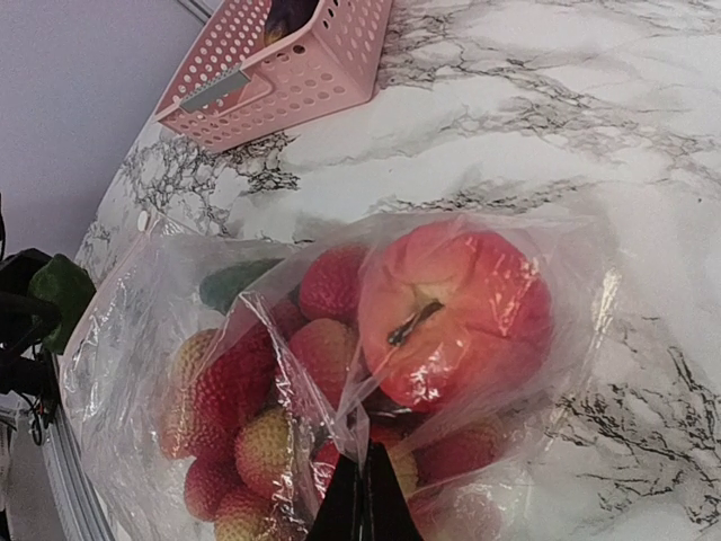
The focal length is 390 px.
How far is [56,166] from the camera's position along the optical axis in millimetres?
597

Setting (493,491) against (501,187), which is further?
(501,187)

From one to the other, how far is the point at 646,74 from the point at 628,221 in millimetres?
99

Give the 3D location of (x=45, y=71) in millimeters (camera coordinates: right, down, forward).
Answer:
(-589, -377, 520)

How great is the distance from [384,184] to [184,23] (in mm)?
775

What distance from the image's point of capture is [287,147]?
12.31 inches

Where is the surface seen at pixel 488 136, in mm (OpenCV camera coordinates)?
(79, -75, 206)

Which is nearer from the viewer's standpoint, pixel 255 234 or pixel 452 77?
pixel 452 77

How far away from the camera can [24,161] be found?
545 millimetres

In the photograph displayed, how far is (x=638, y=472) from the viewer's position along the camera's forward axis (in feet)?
0.36

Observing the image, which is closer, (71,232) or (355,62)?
(355,62)

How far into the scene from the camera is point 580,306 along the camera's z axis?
0.475 feet

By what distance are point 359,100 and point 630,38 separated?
19.8cm

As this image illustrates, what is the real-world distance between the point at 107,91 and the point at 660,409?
0.91 meters

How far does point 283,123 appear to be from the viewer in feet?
1.04

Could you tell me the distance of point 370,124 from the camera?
266 mm

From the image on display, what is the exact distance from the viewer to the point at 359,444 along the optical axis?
3.43 inches

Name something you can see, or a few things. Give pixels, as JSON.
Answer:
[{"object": "pinkish-red round fruit", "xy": [456, 310]}]
